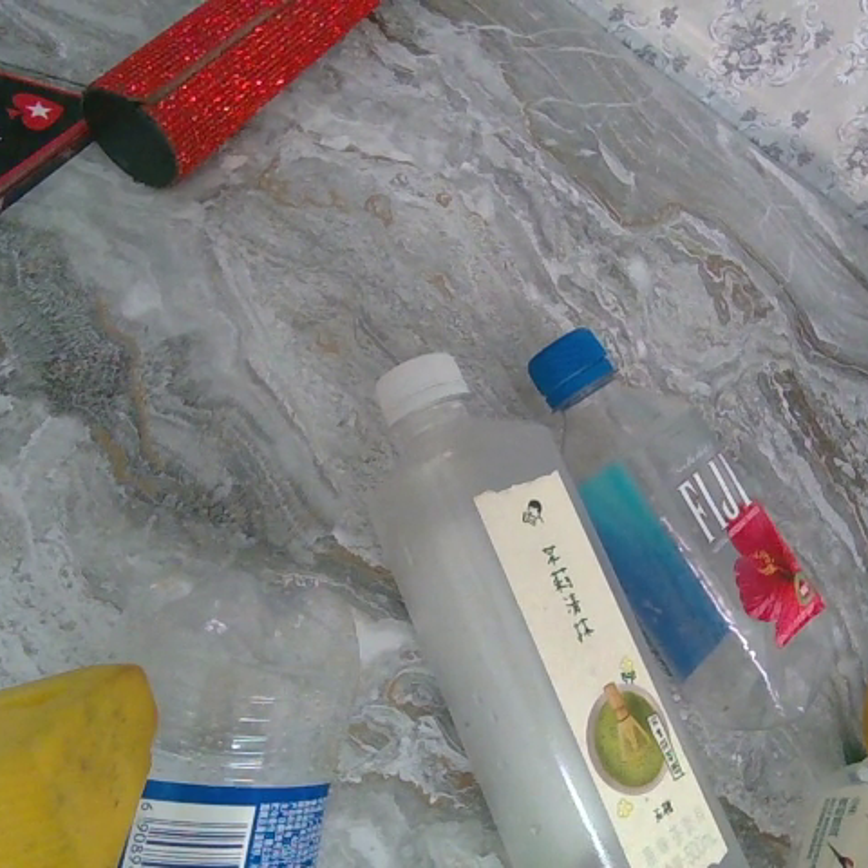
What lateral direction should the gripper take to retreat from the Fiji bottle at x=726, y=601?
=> left
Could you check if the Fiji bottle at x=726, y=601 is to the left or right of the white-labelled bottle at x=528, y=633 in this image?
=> right
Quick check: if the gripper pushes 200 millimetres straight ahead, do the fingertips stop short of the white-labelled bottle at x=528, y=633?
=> no
